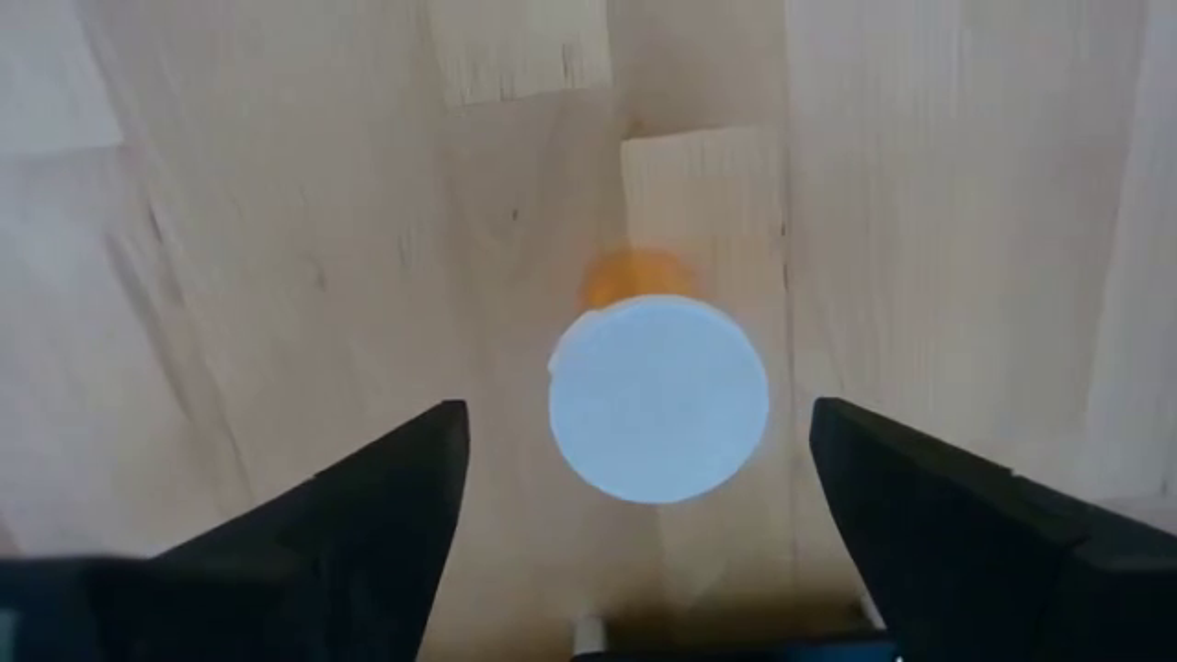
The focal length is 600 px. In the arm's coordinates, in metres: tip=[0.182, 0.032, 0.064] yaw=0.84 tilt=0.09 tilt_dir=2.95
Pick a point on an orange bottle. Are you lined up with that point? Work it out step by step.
Orange bottle: at (657, 398)
Spot straight below the gripper: (641, 405)
Error right in the image ≈ 0.003 m
Error up in the image ≈ 0.001 m
Image right, in the arm's axes = (cos(yaw), sin(yaw)) = (cos(0.84), sin(0.84)) = (0.667, 0.745)
Image up, in the arm's axes = (-sin(yaw), cos(yaw)) = (-0.745, 0.667)
Move = error right × image right + error up × image up = 0.003 × (0.667, 0.745) + 0.001 × (-0.745, 0.667) = (0.001, 0.003) m
Goal = tip + move = (0.182, 0.032) + (0.001, 0.003) = (0.183, 0.035) m
Length of the move = √(0.001² + 0.003²) = 0.003 m
Lined up (within 0.02 m)? 0.003 < 0.02, so yes
